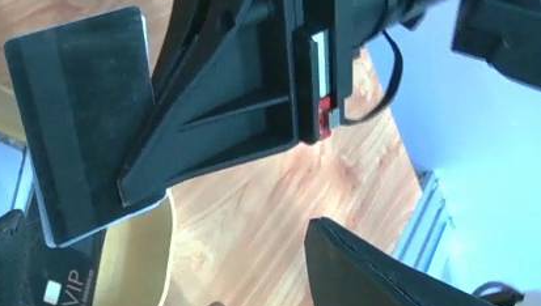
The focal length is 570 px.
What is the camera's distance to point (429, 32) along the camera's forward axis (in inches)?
28.70

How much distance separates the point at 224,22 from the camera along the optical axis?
0.22 m

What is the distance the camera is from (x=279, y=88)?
0.790 ft

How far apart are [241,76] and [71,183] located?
0.268 feet

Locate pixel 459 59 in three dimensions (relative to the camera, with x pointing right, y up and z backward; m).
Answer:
(0.223, 0.114, -0.732)

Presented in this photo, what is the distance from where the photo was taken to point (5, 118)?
26.8 centimetres

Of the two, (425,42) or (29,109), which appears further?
(425,42)

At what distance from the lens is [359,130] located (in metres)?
0.64

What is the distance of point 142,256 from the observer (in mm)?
321

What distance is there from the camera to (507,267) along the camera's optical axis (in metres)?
0.85

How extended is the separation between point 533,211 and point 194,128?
675 mm

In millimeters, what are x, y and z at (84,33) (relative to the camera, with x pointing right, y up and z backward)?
(-66, 42, -192)

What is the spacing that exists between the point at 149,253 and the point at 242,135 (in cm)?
11.2

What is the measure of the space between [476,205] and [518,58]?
23.04 inches

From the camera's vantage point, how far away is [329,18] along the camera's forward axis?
9.07 inches

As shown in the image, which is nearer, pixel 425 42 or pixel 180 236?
pixel 180 236

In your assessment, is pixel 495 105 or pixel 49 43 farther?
pixel 495 105

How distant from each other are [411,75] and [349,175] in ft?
0.75

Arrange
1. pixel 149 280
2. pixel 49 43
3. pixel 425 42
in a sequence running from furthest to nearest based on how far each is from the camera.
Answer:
pixel 425 42
pixel 149 280
pixel 49 43

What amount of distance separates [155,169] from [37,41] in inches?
2.76

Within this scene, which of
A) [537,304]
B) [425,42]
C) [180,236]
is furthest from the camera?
[425,42]

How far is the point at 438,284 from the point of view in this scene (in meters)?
0.10

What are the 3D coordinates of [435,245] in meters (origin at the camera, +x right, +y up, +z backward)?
(0.206, -0.118, -0.770)
